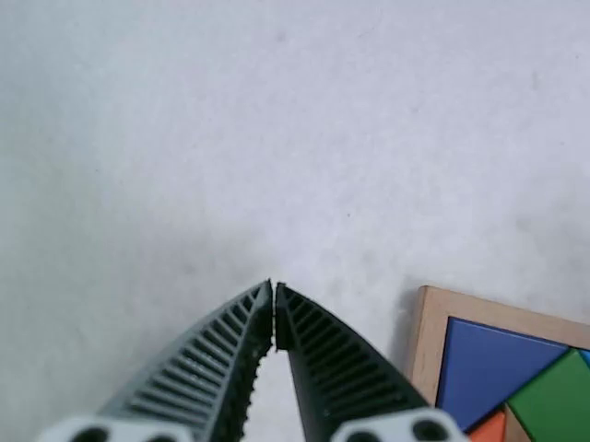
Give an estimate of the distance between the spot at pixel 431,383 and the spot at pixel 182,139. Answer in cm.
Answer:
About 12.9 cm
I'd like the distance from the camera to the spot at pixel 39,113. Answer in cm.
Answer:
About 16.1 cm
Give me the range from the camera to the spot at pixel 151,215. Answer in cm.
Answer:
About 15.8 cm
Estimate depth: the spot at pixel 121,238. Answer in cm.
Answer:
About 15.6 cm
